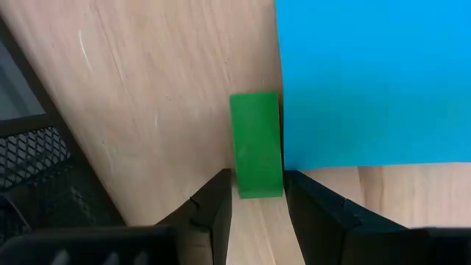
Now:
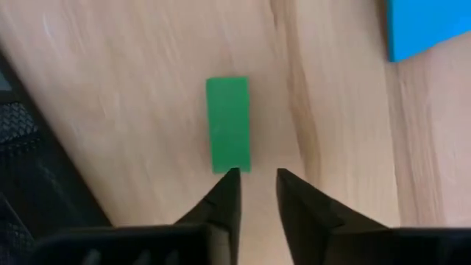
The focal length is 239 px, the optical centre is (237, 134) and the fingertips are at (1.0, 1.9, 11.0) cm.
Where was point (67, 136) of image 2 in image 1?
[101, 162]
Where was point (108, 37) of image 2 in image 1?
[147, 54]
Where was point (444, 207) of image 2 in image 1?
out of view
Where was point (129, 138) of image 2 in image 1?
[165, 163]
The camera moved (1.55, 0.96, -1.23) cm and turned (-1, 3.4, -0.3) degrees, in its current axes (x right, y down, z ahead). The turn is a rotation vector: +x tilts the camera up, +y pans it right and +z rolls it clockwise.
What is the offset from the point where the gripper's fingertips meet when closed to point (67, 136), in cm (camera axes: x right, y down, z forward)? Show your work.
Match in image 1: (101, 162)
Lens distortion: small
Without the rotation = (101, 162) rotated by (1, -3.4, 0.3) degrees = (82, 158)
Shift in y = 158 − 136 = 22 px
Pixels from centre = 158 − 134 = 24 px
Depth = (focal length × move down − pixels from centre × move ahead) ÷ shift = (239 × 0.96 − 24 × (-1.23)) ÷ 22 = (229.44 − (-29.52)) ÷ 22 = 258.96 ÷ 22 = 11.8 cm
Right of the camera = (x − centre x) × depth ÷ focal length = (67 − 237) × 11.8 ÷ 239 = -8.4 cm
Down from the camera = (y − centre y) × depth ÷ focal length = (136 − 134) × 11.8 ÷ 239 = 0.1 cm
Offset = (right, down, depth) − fingertips = (-8.4, 0.1, 11.8) − (1.0, 1.9, 11.0) = (-9.4, -1.8, 0.8) cm
Between the fingers? no
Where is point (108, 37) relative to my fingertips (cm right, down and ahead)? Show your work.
Match in image 1: (147, 54)
Lens distortion: small
Without the rotation = (147, 54) rotated by (1, -3.4, 0.3) degrees = (130, 47)
Shift in x = 130 − 108 = 22 px
Pixels from centre = 130 − 237 = -107 px
Depth = (focal length × move right − pixels from centre × move ahead) ÷ shift = (239 × 1.55 − (-107) × (-1.23)) ÷ 22 = (370.45 − 131.61) ÷ 22 = 238.84 ÷ 22 = 10.9 cm
Right of the camera = (x − centre x) × depth ÷ focal length = (108 − 237) × 10.9 ÷ 239 = -5.9 cm
Down from the camera = (y − centre y) × depth ÷ focal length = (37 − 134) × 10.9 ÷ 239 = -4.4 cm
Offset = (right, down, depth) − fingertips = (-5.9, -4.4, 10.9) − (1.0, 1.9, 11.0) = (-6.9, -6.3, -0.1) cm
Between the fingers? no
